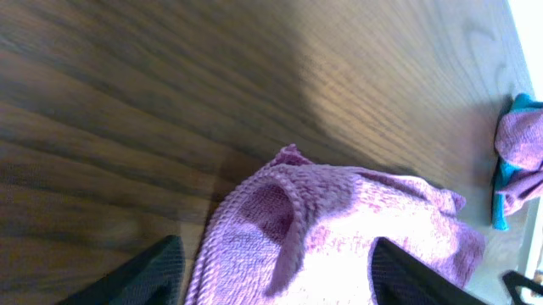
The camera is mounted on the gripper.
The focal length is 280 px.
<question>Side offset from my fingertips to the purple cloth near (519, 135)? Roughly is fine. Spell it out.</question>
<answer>Thirty-three centimetres to the right</answer>
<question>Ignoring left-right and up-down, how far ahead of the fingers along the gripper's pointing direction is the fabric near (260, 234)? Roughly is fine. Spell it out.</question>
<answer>Two centimetres</answer>
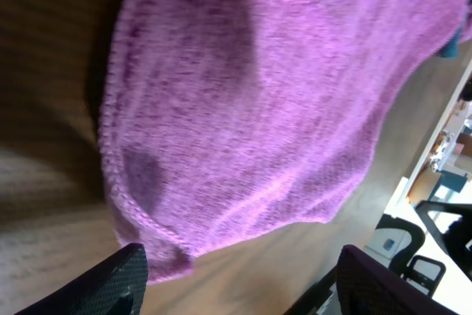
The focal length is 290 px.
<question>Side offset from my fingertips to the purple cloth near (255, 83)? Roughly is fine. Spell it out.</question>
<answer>One centimetre to the right</answer>
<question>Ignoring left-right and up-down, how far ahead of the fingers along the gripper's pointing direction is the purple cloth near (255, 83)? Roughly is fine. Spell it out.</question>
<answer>Seven centimetres</answer>
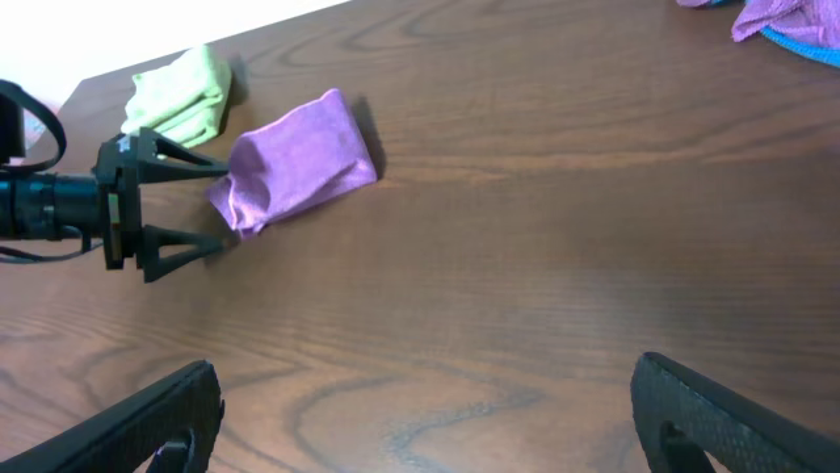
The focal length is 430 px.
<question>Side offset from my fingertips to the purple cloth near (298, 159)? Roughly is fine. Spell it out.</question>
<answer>Twelve centimetres to the left</answer>
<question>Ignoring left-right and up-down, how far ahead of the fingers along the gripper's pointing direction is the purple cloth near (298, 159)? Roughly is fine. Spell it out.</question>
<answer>Thirty-five centimetres</answer>
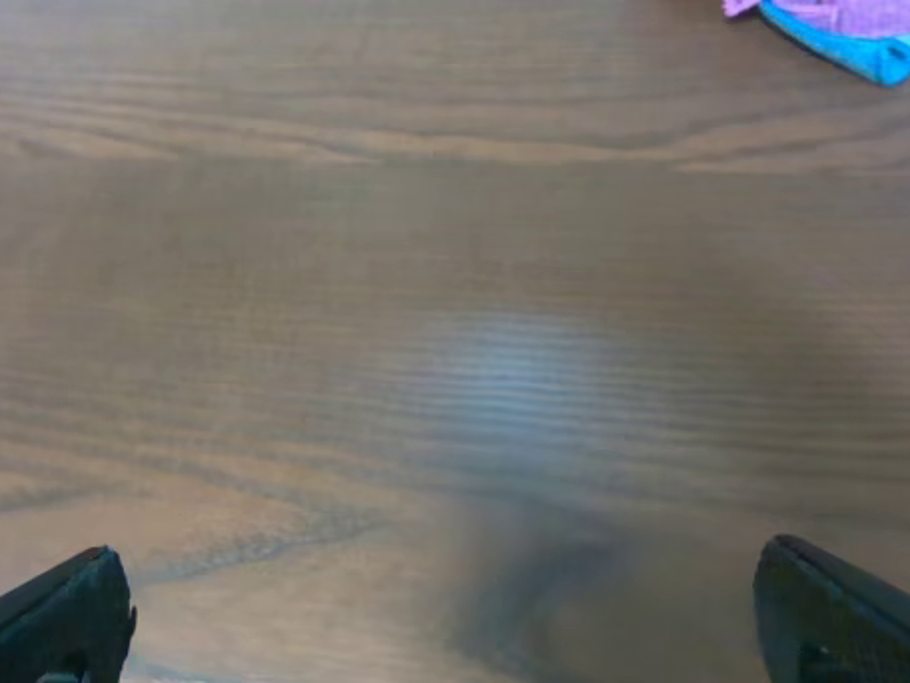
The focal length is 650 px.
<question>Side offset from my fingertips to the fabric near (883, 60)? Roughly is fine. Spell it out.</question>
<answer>Twenty-two centimetres to the right</answer>
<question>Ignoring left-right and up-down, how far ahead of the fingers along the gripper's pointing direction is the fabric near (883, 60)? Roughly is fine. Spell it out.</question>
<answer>Twenty-seven centimetres</answer>
